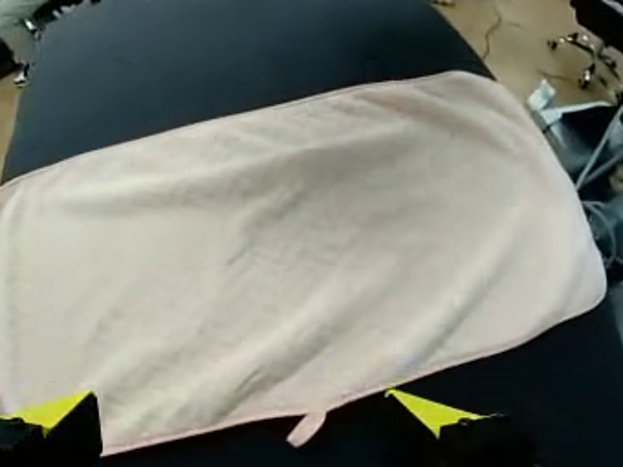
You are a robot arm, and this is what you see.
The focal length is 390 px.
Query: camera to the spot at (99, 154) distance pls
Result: about 40.6 cm
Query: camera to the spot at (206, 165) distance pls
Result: about 39.7 cm
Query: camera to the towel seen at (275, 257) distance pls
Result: about 35.4 cm
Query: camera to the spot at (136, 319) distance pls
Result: about 32.5 cm
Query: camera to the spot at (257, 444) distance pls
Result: about 28.5 cm
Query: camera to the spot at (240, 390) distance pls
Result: about 30.0 cm
